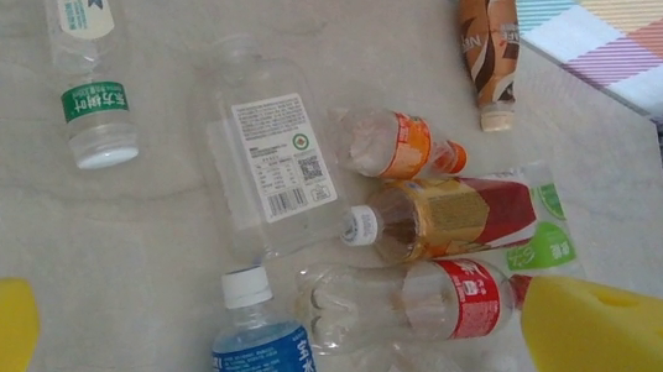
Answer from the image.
My fingers reach the bottle at (264, 360) once I move 0.007 m left, 0.179 m down and 0.125 m forward.
